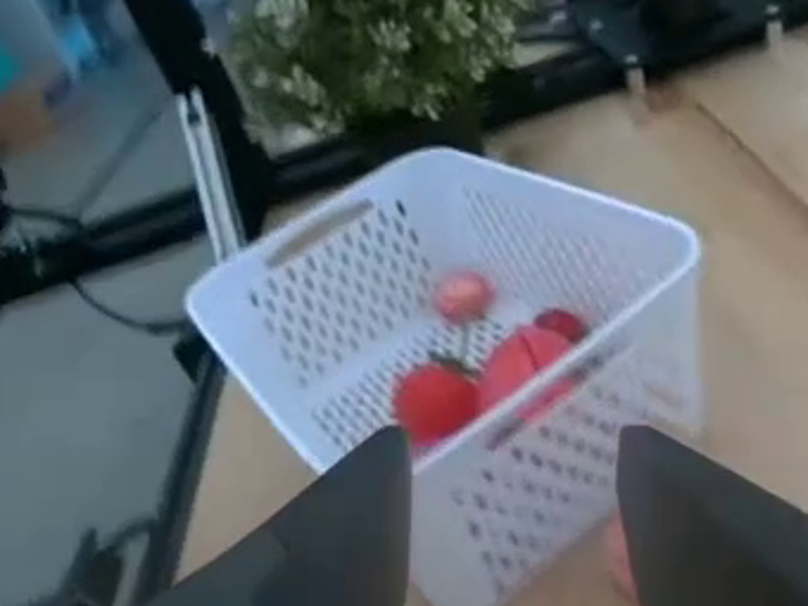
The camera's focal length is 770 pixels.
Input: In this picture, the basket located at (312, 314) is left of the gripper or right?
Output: Left.
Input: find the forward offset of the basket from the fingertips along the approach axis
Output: 27.4 centimetres.
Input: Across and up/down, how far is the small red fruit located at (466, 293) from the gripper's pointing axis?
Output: 0.4 centimetres to the left, 7.4 centimetres down.
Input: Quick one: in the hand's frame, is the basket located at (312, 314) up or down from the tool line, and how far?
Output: 8.2 centimetres down.
